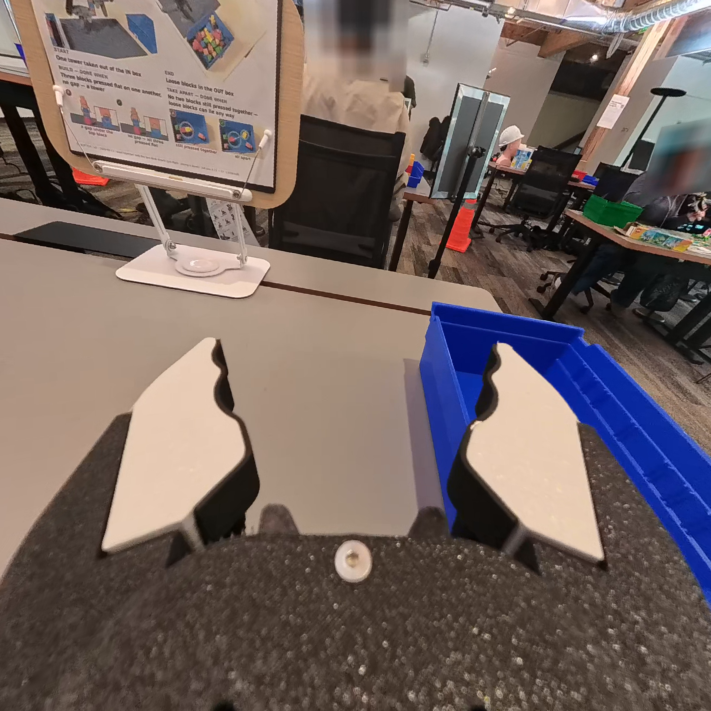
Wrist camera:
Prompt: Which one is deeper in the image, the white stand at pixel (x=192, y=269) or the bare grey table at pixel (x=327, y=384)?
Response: The white stand.

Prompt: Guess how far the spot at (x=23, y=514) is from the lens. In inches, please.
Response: Roughly 9.0 inches.

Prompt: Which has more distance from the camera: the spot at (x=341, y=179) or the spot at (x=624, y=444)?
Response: The spot at (x=341, y=179).

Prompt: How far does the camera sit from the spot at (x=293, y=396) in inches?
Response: Roughly 14.2 inches.

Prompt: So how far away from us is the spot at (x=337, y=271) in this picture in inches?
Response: Roughly 25.8 inches.

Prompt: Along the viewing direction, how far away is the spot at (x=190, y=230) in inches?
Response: Roughly 99.4 inches.

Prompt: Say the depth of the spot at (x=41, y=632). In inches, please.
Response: Roughly 1.7 inches.

